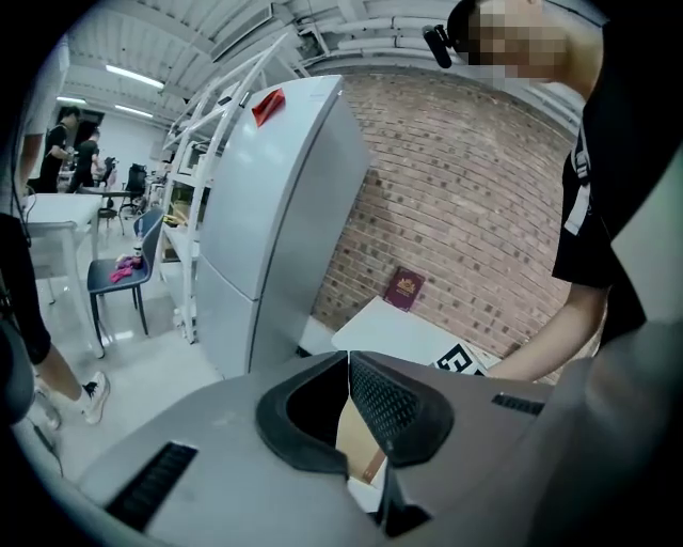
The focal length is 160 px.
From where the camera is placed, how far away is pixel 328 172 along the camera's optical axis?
0.58 metres

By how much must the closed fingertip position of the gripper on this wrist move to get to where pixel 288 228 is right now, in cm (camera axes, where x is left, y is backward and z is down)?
(20.5, -43.7, -21.2)

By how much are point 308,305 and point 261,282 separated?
1.666 ft

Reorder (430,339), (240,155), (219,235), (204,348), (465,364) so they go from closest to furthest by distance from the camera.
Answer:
(465,364) → (240,155) → (219,235) → (430,339) → (204,348)

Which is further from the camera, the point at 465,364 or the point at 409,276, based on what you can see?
the point at 409,276

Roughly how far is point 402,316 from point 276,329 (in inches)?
26.01

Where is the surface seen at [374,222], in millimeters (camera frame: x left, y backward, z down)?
(-180, -940, -301)

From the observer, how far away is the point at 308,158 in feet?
1.51

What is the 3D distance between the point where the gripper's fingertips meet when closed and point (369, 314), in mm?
596

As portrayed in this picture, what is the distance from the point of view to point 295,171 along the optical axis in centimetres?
43.6

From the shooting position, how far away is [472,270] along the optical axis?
754 millimetres

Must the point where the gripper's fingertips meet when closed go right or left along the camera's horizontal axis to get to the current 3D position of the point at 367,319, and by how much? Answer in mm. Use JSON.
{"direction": "right", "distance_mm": 86}

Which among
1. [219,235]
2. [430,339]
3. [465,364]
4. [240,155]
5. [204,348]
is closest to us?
[465,364]

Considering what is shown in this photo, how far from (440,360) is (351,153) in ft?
2.69

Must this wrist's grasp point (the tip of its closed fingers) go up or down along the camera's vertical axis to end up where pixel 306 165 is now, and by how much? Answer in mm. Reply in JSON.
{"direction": "up", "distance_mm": 409}

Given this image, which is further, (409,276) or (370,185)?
(370,185)

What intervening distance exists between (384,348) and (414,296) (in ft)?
1.49

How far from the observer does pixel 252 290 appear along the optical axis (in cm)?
53.1

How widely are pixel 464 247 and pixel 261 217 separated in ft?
3.18

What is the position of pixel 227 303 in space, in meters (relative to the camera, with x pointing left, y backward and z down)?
(0.501, -0.603, 0.135)

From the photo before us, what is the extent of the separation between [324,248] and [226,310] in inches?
22.30

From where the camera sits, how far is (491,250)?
0.70 metres

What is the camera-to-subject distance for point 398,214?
2.894ft

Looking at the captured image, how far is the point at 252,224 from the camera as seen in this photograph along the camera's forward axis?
19.42 inches

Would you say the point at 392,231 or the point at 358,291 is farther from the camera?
the point at 358,291

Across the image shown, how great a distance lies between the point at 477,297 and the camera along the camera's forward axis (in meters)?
0.75

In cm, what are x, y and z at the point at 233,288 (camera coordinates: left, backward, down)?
(44.2, -57.0, 6.5)
